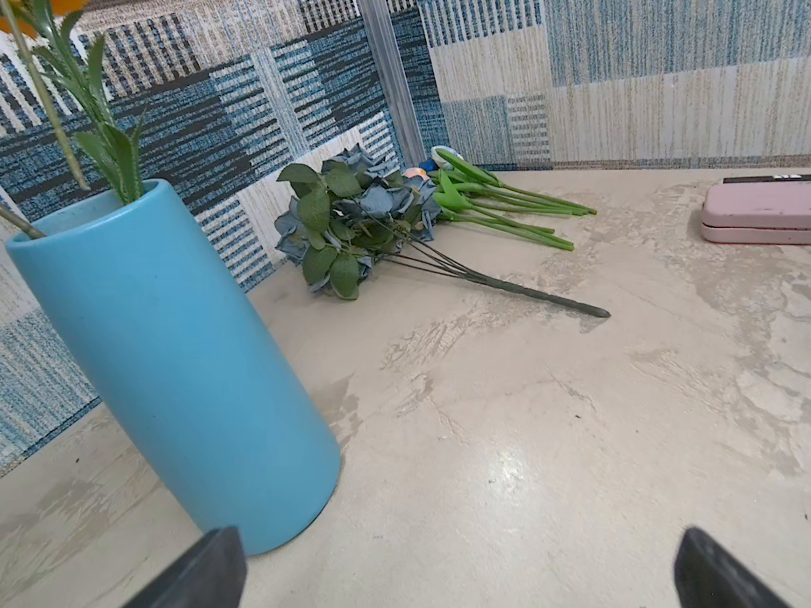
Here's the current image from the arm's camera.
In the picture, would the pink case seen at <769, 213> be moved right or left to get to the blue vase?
left

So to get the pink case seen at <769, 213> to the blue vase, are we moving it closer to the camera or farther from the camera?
closer

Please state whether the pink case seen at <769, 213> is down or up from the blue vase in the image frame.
up

